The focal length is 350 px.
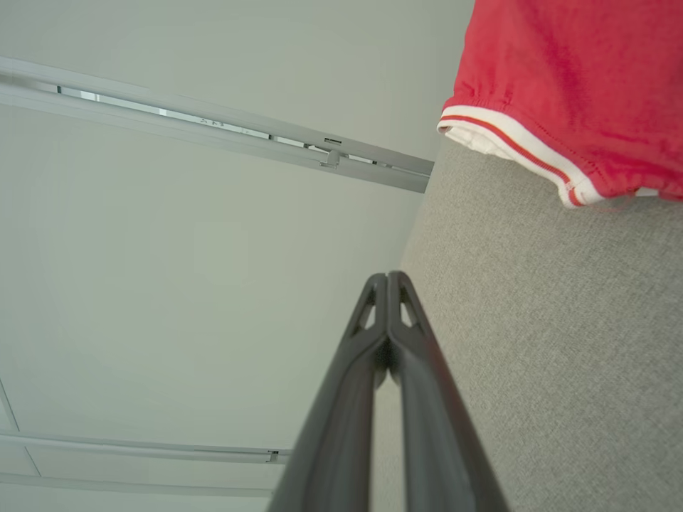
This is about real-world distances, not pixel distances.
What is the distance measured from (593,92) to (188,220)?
30.93 inches

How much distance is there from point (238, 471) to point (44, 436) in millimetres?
577

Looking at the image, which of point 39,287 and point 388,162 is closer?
point 388,162

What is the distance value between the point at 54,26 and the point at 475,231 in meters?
0.799

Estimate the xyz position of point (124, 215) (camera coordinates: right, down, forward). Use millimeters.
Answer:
(-455, -86, 783)

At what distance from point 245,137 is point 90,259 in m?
0.456

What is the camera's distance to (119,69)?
0.664 m

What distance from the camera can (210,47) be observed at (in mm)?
651

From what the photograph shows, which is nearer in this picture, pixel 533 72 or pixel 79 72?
pixel 533 72

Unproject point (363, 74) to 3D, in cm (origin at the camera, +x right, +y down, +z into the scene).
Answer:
(4.5, -34.8, 66.9)

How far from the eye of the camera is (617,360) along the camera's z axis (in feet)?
0.482

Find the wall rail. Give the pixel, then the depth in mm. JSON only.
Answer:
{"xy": [242, 131], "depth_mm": 714}

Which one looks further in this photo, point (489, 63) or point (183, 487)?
point (183, 487)

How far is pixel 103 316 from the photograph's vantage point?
0.899m

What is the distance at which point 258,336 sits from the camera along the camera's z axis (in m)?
0.949

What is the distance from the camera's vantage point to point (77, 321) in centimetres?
90.1

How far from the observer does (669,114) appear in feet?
0.381

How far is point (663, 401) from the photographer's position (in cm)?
12.6
